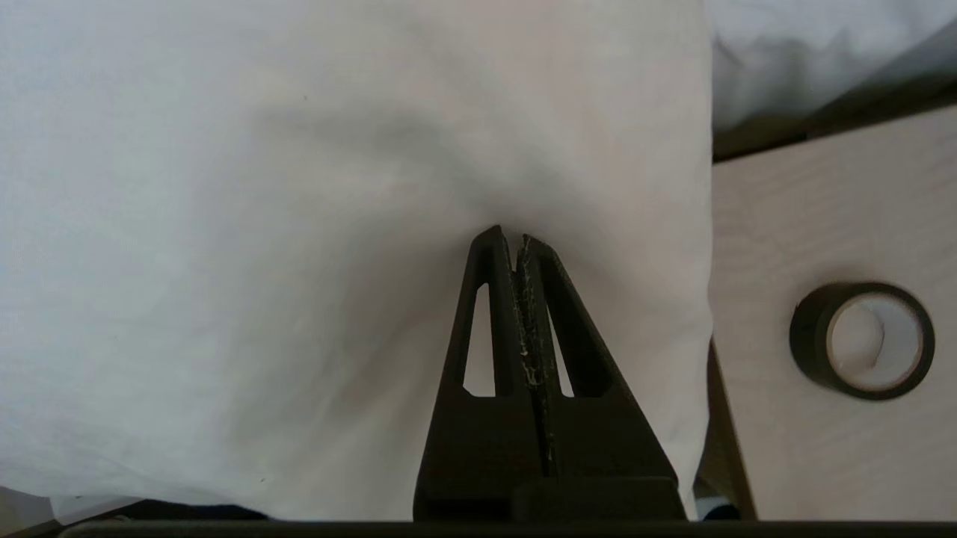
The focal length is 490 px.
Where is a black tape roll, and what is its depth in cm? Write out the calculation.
Location: (819, 311)
Edges: (862, 282), (862, 397)
Apparent span = 397 − 282 = 115 px
Real span ≈ 5.3 cm
Depth = focal length × real span / apparent span = 490 × 5.3 / 115 = 22.6 cm
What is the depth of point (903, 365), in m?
0.223
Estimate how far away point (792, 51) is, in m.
0.205
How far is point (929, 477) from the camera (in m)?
0.228
